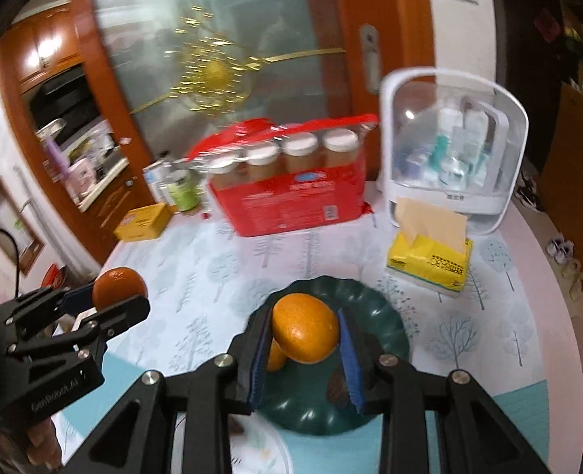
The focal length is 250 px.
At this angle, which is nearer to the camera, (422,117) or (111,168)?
(422,117)

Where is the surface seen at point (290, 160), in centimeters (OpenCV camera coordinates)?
(-0.2, -12.6, 39.8)

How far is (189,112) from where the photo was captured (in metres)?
0.563

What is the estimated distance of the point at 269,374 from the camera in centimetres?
31.1

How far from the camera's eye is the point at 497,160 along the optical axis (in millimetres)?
291

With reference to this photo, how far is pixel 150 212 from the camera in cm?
63.6

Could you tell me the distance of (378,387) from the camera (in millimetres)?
67

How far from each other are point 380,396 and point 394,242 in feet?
1.129

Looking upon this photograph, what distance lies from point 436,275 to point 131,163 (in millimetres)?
880

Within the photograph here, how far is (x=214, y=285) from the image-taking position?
458 millimetres

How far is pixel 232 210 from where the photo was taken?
0.460 meters

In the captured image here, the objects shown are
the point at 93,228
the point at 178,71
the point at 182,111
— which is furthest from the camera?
the point at 93,228

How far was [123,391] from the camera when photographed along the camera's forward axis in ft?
1.041

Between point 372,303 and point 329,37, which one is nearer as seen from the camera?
point 372,303

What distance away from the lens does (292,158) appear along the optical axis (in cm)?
39.3

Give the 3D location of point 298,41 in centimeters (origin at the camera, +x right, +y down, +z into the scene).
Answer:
(0.8, -43.1, 42.1)

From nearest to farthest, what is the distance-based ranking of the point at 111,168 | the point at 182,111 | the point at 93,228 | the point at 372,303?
the point at 372,303 → the point at 182,111 → the point at 93,228 → the point at 111,168

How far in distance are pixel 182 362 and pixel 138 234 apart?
435mm

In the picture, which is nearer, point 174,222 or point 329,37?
point 329,37

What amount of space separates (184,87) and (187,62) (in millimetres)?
71

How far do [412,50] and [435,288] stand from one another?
0.460 metres

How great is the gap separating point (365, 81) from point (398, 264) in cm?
38.9

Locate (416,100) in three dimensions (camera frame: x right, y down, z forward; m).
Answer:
(0.209, -0.237, 0.336)
